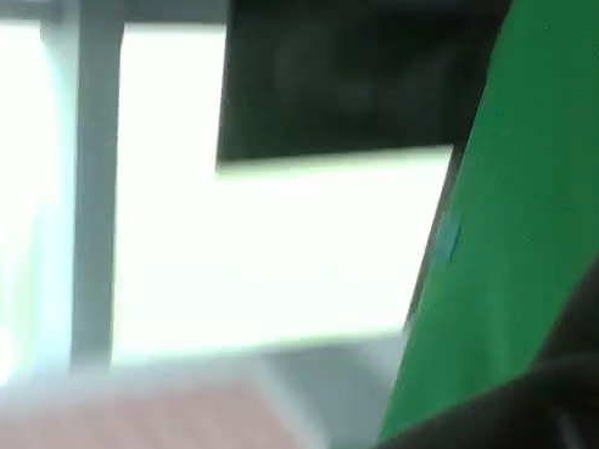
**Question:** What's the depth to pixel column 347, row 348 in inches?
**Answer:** 45.5

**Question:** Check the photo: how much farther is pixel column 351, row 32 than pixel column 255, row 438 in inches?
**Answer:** 12.7

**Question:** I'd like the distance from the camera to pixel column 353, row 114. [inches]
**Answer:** 53.6

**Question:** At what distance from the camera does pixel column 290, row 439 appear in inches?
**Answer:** 39.1

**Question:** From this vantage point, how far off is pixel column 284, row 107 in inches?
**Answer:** 52.5

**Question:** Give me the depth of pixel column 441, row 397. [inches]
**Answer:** 32.2

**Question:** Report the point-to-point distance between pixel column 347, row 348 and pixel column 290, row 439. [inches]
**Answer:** 7.3

